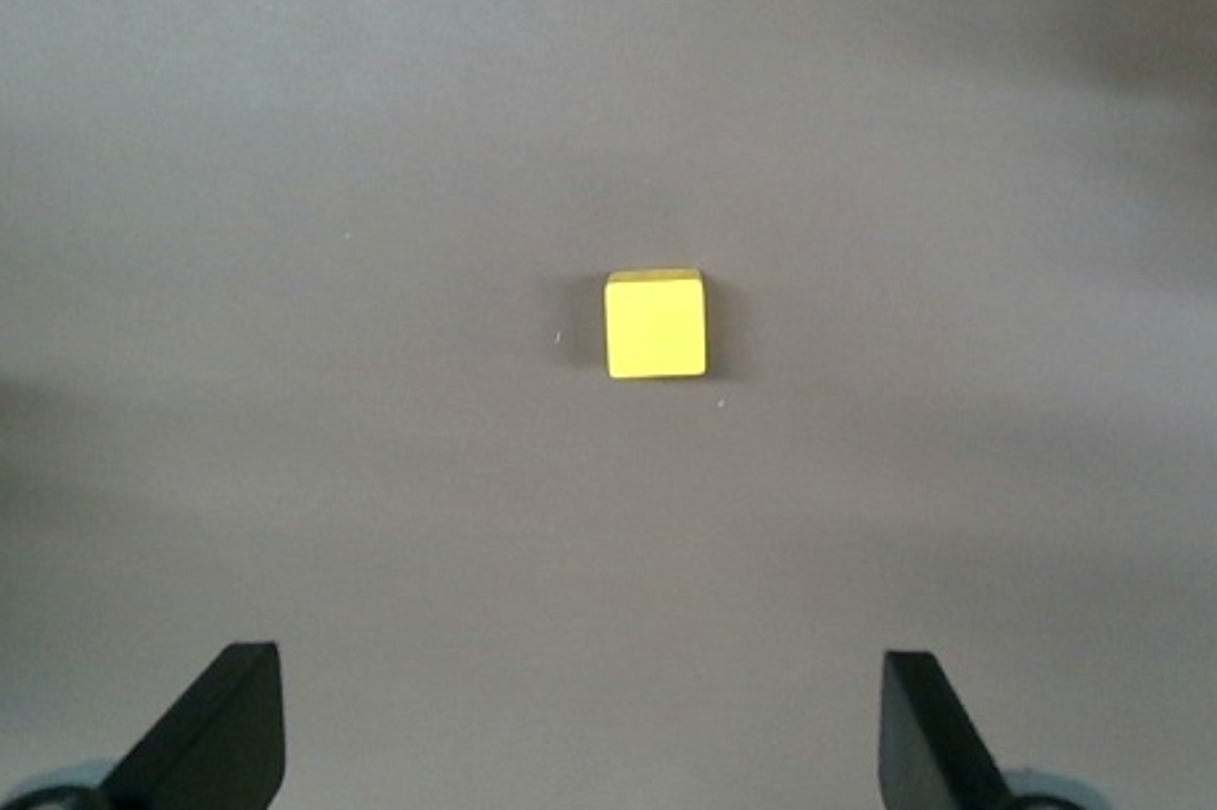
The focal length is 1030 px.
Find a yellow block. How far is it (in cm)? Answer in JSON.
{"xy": [656, 307], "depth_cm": 52.1}
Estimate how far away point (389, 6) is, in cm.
55.4
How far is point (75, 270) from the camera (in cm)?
58.5
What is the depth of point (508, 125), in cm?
56.1
